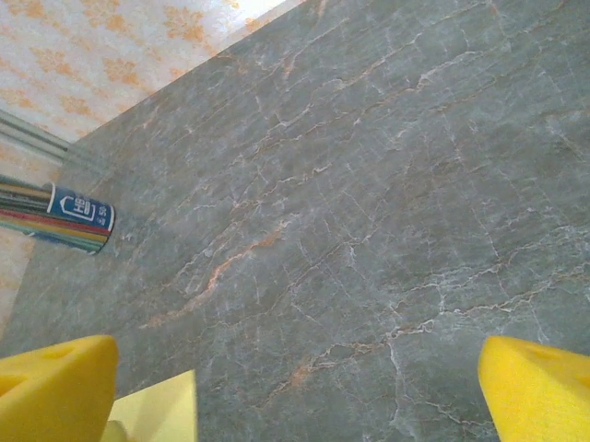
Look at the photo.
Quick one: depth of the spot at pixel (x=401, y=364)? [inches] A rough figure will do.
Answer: 7 in or so.
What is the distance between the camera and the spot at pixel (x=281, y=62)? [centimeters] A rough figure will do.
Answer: 34 cm or so.
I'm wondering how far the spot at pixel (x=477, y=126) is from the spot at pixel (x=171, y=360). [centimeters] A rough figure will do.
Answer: approx 28 cm
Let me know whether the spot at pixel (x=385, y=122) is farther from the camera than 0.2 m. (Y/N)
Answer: Y.
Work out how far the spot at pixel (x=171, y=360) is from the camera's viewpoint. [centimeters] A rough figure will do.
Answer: I'd estimate 29 cm.
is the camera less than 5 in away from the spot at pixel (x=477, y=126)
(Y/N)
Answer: N.
